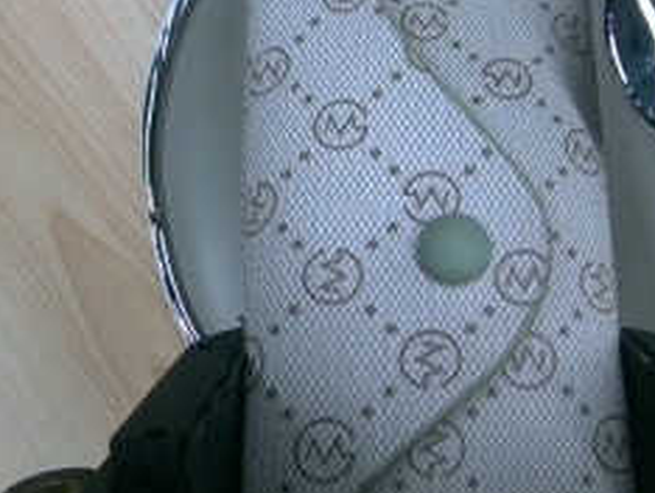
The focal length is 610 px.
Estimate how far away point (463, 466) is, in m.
0.082
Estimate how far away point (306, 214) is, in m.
0.087
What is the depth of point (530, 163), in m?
0.089
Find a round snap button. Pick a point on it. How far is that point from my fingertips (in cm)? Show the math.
Where the fingertips would meet: pixel (433, 365), depth: about 11.2 cm
Round snap button: pixel (454, 250), depth: about 8.5 cm
Forward = object depth - fingertip depth = 8.5 - 11.2 = -2.7 cm
Right of the fingertips: about 0.1 cm
Down from the fingertips: about -1.8 cm
Total distance = sqrt(forward^2 + right^2 + down^2) = sqrt((-2.7)^2 + 0.1^2 + (-1.8)^2) = 3.2 cm
